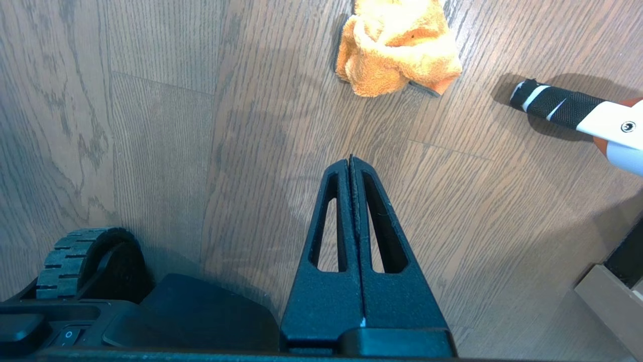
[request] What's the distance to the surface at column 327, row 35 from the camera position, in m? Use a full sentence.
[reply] From where the picture was taken, the surface at column 327, row 35 is about 0.369 metres away.
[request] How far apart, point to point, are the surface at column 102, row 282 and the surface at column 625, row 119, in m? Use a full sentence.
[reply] Between the surface at column 102, row 282 and the surface at column 625, row 119, the distance is 0.596 metres.
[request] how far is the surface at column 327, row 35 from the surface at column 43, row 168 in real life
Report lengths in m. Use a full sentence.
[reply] Taking depth into account, the surface at column 43, row 168 and the surface at column 327, row 35 are 0.430 metres apart.
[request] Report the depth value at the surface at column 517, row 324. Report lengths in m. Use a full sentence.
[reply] From where the picture was taken, the surface at column 517, row 324 is about 0.576 metres away.
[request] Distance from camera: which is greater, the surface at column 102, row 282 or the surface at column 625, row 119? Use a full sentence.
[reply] Checking the surface at column 102, row 282 against the surface at column 625, row 119, the farther from the camera turns out to be the surface at column 102, row 282.
